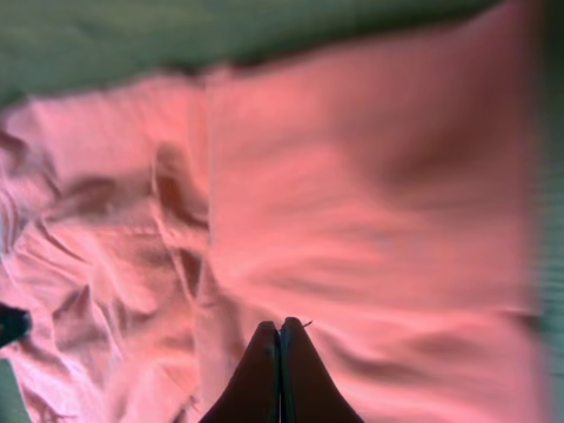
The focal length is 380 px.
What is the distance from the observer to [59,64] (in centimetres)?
24.9

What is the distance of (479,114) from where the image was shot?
0.510 ft

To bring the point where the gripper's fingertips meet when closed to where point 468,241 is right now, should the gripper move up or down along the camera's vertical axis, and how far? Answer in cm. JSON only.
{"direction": "up", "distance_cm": 2.1}

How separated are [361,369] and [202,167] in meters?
0.139

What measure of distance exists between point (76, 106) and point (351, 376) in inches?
9.30

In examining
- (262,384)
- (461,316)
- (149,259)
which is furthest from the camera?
(149,259)

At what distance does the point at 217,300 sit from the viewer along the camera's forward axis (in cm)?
22.7

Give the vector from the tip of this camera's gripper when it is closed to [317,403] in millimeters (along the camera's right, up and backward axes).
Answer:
(7, 5, 37)

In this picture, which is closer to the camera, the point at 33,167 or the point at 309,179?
the point at 309,179

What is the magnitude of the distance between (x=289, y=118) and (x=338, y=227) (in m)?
0.059

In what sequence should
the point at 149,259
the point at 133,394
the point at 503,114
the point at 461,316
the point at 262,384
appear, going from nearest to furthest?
the point at 262,384 < the point at 503,114 < the point at 461,316 < the point at 149,259 < the point at 133,394

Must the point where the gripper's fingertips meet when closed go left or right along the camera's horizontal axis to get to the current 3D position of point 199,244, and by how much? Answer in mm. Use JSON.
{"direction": "left", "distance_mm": 47}

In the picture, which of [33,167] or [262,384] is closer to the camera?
[262,384]

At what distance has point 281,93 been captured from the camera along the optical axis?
18.8 centimetres

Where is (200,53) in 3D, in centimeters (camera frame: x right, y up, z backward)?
(-4.4, 8.5, -20.4)

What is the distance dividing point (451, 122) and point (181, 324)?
0.192 meters

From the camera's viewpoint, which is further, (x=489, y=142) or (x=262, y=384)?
(x=489, y=142)

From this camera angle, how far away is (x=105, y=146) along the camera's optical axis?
24.3 centimetres

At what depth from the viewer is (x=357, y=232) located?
0.184 m

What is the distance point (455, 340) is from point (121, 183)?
209mm

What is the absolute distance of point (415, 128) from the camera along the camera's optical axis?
166 millimetres

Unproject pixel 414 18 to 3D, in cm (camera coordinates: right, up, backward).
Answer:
(5.5, 8.1, -15.9)

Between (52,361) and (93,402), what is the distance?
1.94 inches

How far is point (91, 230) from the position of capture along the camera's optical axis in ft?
0.837

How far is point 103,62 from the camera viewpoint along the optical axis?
0.233m

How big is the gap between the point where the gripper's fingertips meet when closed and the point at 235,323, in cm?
13.7

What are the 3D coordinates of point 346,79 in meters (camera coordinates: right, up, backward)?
(0.029, 0.061, -0.175)
